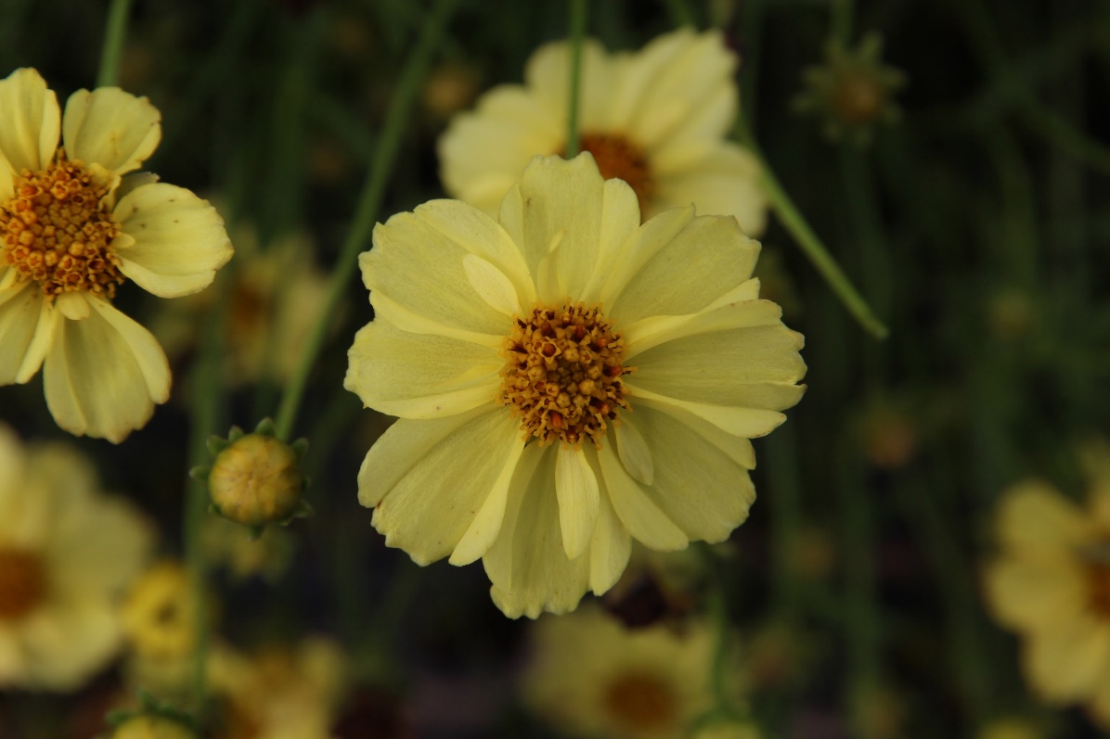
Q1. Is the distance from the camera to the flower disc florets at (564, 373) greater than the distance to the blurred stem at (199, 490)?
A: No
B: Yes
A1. A

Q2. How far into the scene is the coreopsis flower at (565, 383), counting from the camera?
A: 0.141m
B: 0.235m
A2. A

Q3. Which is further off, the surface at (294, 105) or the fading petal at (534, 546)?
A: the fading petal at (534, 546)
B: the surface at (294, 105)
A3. B

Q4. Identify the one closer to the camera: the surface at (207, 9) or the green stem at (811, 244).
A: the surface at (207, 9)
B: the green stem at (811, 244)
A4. B

